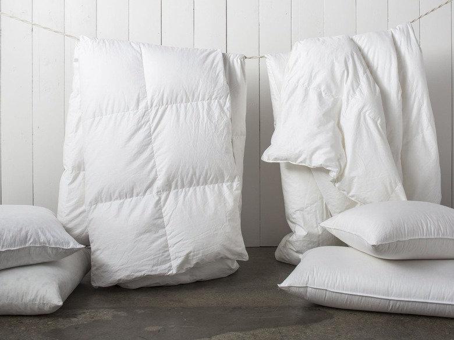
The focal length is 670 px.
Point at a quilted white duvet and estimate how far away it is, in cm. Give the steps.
Location: (154, 162)
Edge pixels: (151, 45), (159, 284)
Apparent size = √((159 − 151)² + (284 − 45)²) = 239 px
Real size ≈ 105.0 cm
Depth = focal length × real size ÷ apparent size = 670 × 105.0 ÷ 239 = 294.4 cm
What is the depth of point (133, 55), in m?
3.003
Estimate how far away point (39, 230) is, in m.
2.641
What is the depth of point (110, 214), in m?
2.866
